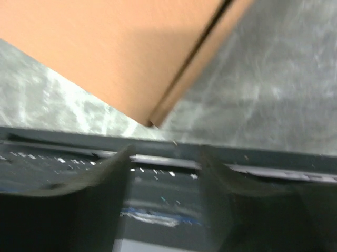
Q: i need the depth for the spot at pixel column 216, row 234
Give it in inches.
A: 3.0 in.
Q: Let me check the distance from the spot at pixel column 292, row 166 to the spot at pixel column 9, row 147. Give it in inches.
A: 11.7 in.
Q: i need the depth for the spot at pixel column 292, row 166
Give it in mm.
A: 169 mm.
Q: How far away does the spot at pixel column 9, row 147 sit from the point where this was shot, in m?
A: 0.239 m.
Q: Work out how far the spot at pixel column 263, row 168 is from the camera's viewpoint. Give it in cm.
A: 17.6 cm.
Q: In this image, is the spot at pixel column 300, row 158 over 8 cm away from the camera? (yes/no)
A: Yes.
